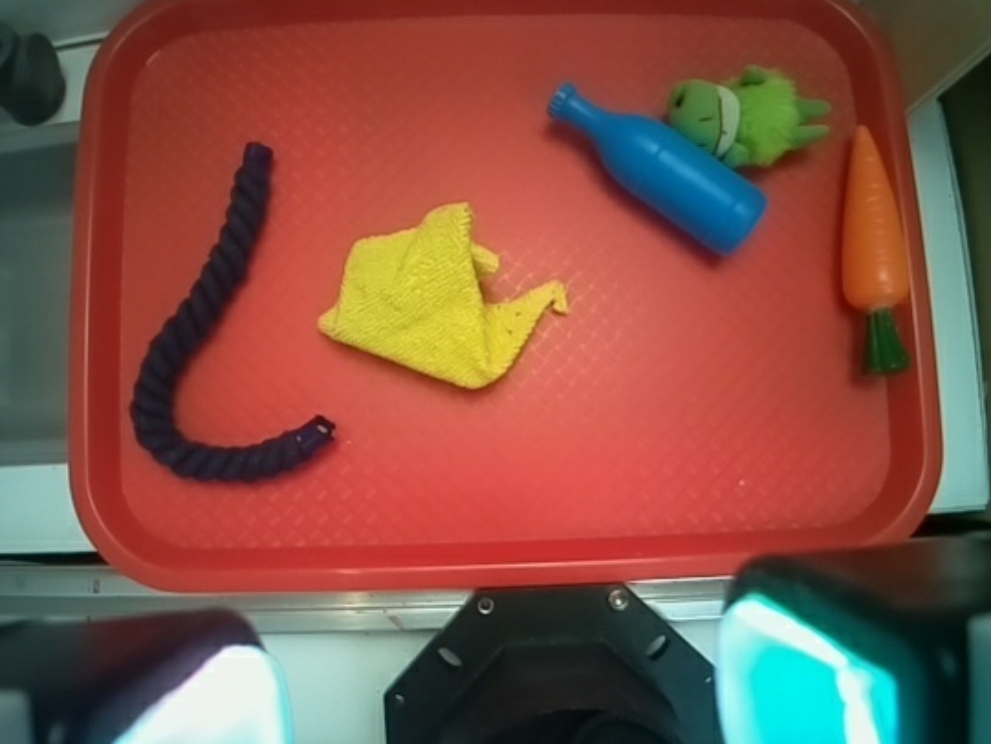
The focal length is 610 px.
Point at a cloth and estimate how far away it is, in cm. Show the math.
Location: (431, 299)
Opposite edges: (361, 239), (510, 365)
Size in pixels = √((510 - 361)² + (365 - 239)²) = 195 px
Physical size ≈ 8.4 cm
Distance from the camera = focal length · physical size / size in pixels = 610 · 8.4 / 195 = 26.3 cm
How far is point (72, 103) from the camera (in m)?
0.293
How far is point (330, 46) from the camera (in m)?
0.290
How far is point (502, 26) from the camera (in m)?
0.292
